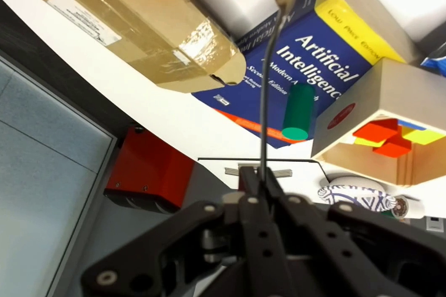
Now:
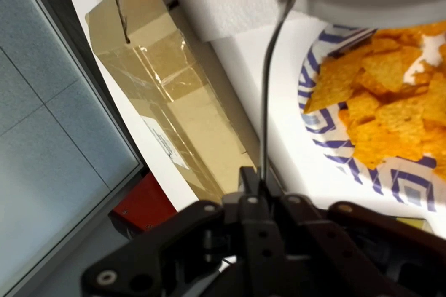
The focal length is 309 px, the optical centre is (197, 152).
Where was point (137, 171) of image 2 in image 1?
[113, 145]
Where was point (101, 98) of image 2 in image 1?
[44, 88]
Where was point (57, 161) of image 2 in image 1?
[31, 165]
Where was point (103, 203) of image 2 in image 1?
[95, 187]
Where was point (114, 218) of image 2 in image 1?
[110, 195]
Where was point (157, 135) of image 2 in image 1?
[77, 18]
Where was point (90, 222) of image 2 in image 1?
[91, 209]
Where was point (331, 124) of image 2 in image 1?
out of view
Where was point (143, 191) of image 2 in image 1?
[127, 159]
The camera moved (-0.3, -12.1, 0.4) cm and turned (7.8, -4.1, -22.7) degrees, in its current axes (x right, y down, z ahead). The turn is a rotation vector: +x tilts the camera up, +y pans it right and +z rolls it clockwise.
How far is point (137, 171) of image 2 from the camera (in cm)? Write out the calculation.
In image 1: (113, 145)
Lens distortion: small
Without the rotation = (113, 145) rotated by (-7.8, 4.1, 22.7) degrees = (137, 159)
Shift in y = 159 - 171 = -12 px
Pixels from centre = 159 - 152 = 7 px
Depth = (focal length * move down - pixels from centre * move ahead) / shift = (309 * (-12.1) - 7 * 0.4) / (-12) = (-3738.9 - 2.8) / (-12) = -3741.7 / (-12) = 311.8 cm
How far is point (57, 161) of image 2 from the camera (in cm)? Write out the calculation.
In image 1: (31, 165)
Lens distortion: small
Without the rotation = (31, 165) rotated by (-7.8, 4.1, 22.7) degrees = (57, 146)
Shift in y = 146 - 161 = -15 px
Pixels from centre = 146 - 152 = -6 px
Depth = (focal length * move down - pixels from centre * move ahead) / shift = (309 * (-12.1) - (-6) * 0.4) / (-15) = (-3738.9 - (-2.4)) / (-15) = -3736.5 / (-15) = 249.1 cm
